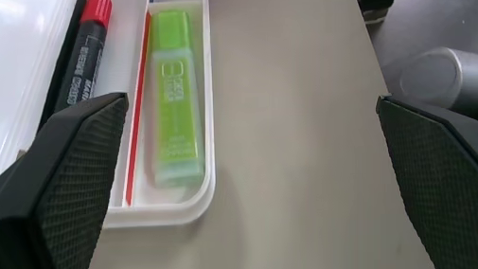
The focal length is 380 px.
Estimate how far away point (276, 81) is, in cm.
21.4
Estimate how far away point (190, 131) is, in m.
0.186
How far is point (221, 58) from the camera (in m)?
0.228
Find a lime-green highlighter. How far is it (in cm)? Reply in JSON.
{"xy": [177, 125], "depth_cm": 18.8}
